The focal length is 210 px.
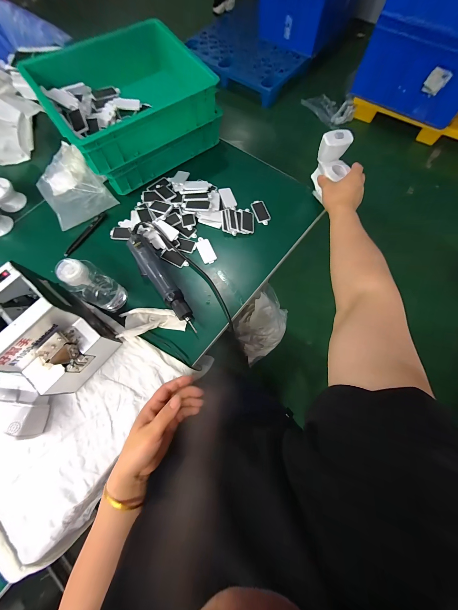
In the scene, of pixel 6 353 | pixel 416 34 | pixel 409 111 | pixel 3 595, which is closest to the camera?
pixel 6 353

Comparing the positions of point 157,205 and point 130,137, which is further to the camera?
point 157,205

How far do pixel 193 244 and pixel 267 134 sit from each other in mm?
1950

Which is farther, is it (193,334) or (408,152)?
(408,152)

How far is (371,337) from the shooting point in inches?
9.89

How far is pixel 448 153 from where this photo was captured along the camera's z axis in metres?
1.355

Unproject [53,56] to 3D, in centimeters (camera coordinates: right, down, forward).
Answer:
(-36.6, -52.0, 44.9)

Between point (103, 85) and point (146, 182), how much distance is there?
0.243 m

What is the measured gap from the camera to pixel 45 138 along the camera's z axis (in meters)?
0.650

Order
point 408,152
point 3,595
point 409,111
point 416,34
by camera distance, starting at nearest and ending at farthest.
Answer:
point 3,595, point 416,34, point 409,111, point 408,152

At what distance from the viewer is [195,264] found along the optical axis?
1.630 feet

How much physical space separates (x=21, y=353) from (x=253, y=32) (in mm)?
2621

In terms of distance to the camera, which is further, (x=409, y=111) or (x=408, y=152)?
(x=408, y=152)

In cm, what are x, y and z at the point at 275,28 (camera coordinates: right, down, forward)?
(33.1, -195.7, 152.2)

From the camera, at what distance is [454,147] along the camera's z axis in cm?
133.6

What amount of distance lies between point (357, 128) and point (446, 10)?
53.4 cm

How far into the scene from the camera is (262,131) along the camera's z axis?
6.161 ft

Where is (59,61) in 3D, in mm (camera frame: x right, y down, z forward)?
(-361, -518, 457)

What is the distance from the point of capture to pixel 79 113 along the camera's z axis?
1.489ft

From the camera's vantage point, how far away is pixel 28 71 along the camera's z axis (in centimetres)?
43.6

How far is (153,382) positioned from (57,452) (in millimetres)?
201

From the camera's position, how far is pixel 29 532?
0.350 metres

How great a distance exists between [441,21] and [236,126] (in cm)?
139.9
